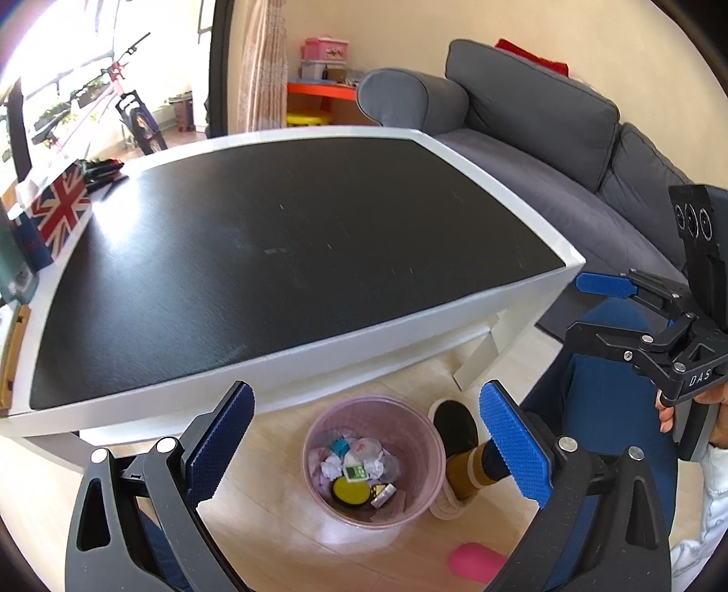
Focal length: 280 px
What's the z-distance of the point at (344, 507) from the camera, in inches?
16.5 in
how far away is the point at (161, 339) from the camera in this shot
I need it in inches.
6.5 in
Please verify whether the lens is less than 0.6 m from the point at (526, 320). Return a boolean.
True
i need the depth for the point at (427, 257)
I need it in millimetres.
266 mm
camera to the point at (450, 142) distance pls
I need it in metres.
0.645 m
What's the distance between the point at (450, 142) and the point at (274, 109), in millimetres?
981 mm
